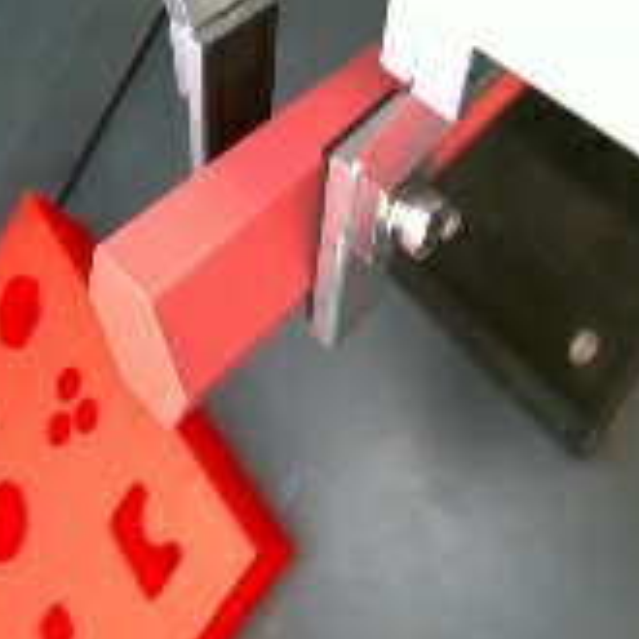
Operator: Where along the depth axis is pixel (342, 32), counting from the camera?
A. 77.8 cm
B. 352.7 cm
C. 36.5 cm
D. 165.6 cm
Robot: C
Operator: Would you say pixel (582, 273) or pixel (269, 447) is farther from the camera?
A. pixel (269, 447)
B. pixel (582, 273)
Robot: A
Operator: If I drew a straight line from pixel (435, 513) to pixel (52, 331), how long would it be?
A. 22.7 cm
B. 46.0 cm
C. 5.5 cm
D. 11.2 cm
Robot: A
Operator: Does the gap between the lens and pixel (424, 412) exceed 40 cm?
A. Yes
B. No
Robot: B
Operator: please estimate depth for pixel (606, 226)
A. 17.1 cm
B. 29.4 cm
C. 10.0 cm
Robot: B
